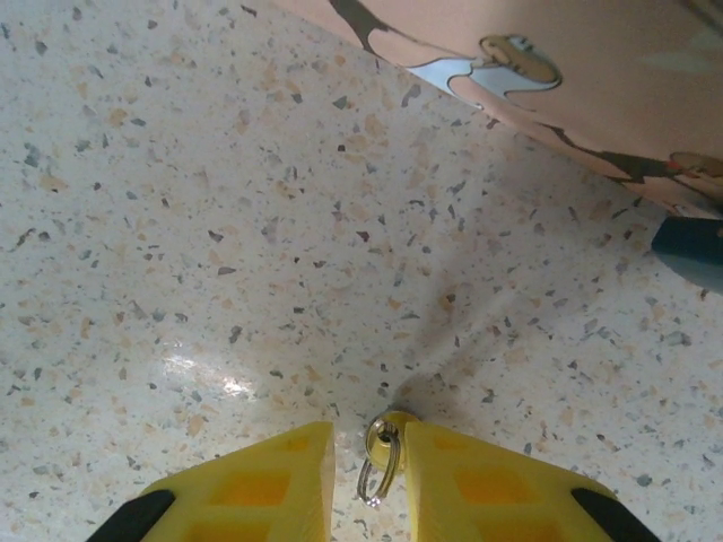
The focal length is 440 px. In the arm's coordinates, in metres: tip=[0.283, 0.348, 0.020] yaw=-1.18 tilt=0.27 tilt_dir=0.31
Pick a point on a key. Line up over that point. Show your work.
Key: at (382, 457)
Where the gripper would land: (368, 420)
Offset right in the picture ≈ 0.003 m
Offset up in the picture ≈ -0.009 m
Picture right, in the arm's axes = (cos(yaw), sin(yaw)) = (cos(-1.18), sin(-1.18)) = (0.381, -0.925)
Picture up, in the arm's axes = (-sin(yaw), cos(yaw)) = (0.925, 0.381)
Move = offset right × picture right + offset up × picture up = 0.003 × (0.381, -0.925) + (-0.009) × (0.925, 0.381) = (-0.007, -0.006) m
Target = tip + move = (0.283, 0.348) + (-0.007, -0.006) = (0.276, 0.342) m
Length of the move = √((-0.007)² + (-0.006)²) = 0.009 m
Lined up before the move (within 0.02 m)? 0.009 < 0.02, so yes
